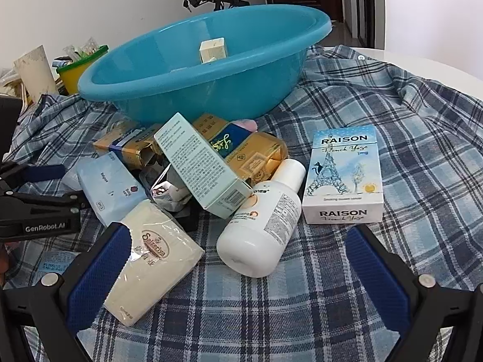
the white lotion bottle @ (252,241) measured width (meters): 0.036
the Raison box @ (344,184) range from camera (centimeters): 16.4
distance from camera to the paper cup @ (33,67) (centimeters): 41.2
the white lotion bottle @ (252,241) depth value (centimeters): 13.7
